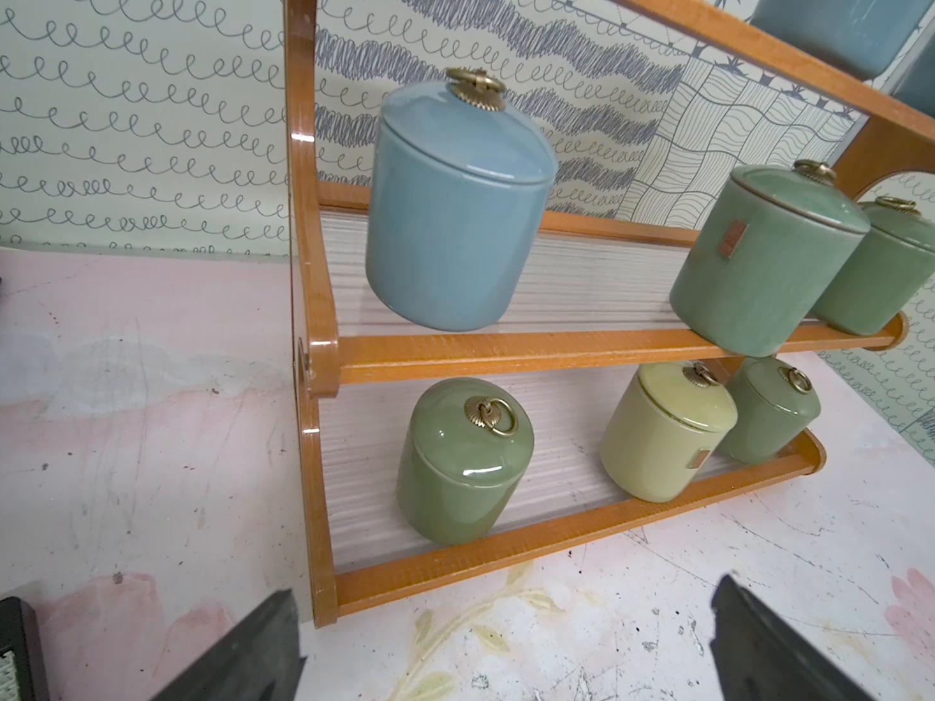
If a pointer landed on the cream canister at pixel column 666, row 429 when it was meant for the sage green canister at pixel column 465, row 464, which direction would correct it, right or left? left
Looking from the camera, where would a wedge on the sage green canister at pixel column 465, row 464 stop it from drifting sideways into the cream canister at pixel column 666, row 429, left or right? right
